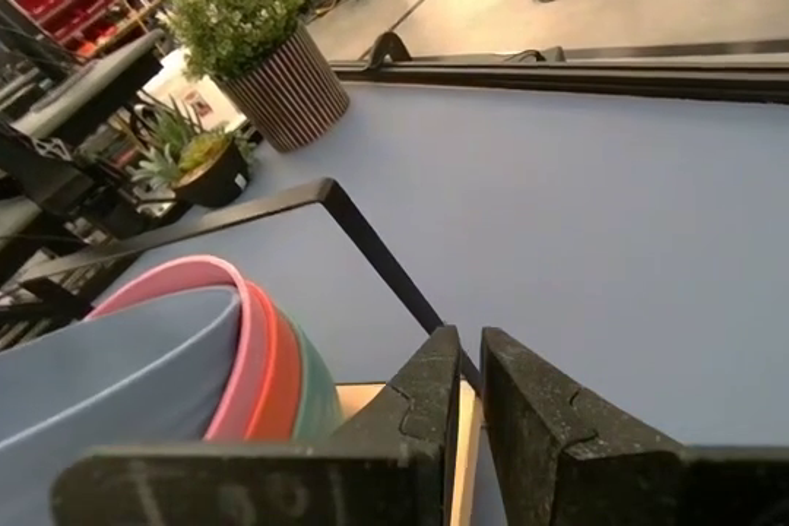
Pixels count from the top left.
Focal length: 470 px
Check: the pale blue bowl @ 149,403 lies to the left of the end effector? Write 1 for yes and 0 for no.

1

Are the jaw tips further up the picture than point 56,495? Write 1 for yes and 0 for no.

1.

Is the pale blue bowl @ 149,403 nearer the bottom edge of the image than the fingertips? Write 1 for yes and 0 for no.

1.

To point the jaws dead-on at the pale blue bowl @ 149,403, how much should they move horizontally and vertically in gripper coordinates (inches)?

3.5 in left and 1.1 in down.

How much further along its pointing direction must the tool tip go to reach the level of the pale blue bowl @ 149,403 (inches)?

0.6 in forward.

